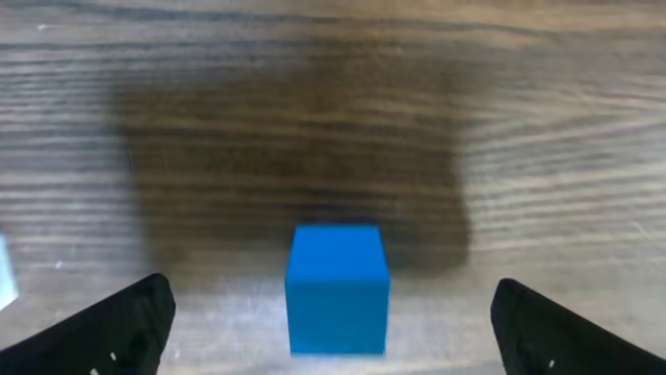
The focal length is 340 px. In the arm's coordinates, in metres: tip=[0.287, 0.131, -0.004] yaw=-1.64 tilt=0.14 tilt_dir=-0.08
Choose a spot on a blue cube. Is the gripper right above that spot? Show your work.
Blue cube: pixel (337, 281)
Where the gripper would land: (332, 295)
Gap right in the picture ~ 0.001 m
Gap up in the picture ~ 0.014 m
Picture right, in the arm's axes = (cos(yaw), sin(yaw)) = (cos(-1.64), sin(-1.64)) = (-0.069, -0.998)
Picture up, in the arm's axes = (-sin(yaw), cos(yaw)) = (0.998, -0.069)
Move = gap right * picture right + gap up * picture up = 0.001 * (-0.069, -0.998) + 0.014 * (0.998, -0.069) = (0.014, -0.002) m
Goal = tip + move = (0.287, 0.131) + (0.014, -0.002) = (0.301, 0.129) m
Length of the move = sqrt(0.014**2 + (-0.002)**2) = 0.014 m
Lined up (within 0.02 m)? 0.014 < 0.02, so yes
